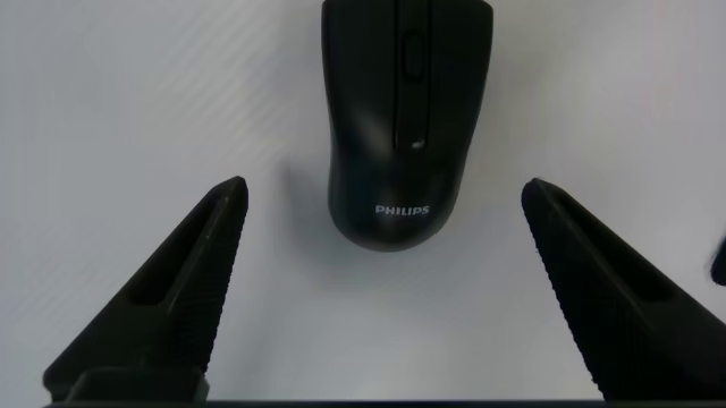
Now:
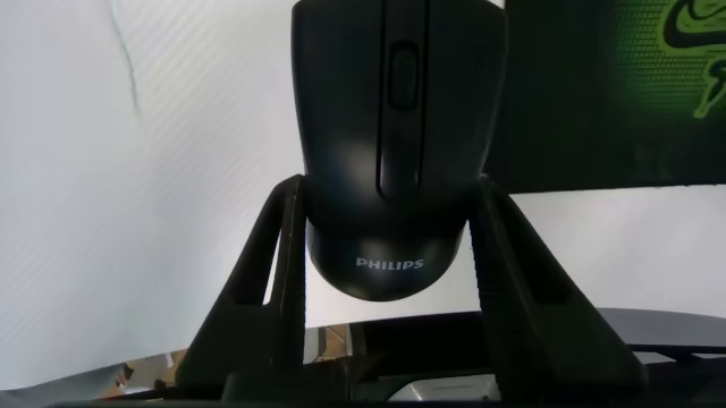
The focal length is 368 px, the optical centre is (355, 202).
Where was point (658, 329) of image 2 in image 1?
out of view
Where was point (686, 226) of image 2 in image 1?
out of view
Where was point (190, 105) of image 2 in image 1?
hidden
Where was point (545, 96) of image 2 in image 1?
out of view
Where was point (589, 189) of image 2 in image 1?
out of view
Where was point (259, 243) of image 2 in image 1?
on the gripper
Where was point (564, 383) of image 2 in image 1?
on the gripper
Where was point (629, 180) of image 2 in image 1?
out of view
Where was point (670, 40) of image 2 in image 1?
out of view
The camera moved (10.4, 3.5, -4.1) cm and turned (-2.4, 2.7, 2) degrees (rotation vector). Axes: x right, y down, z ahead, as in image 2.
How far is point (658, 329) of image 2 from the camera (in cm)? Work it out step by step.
In image 1: out of view, so can't triangulate
Depth ~ 36.7 cm
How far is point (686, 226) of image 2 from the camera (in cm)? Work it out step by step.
In image 1: out of view, so can't triangulate
Depth ~ 30.7 cm
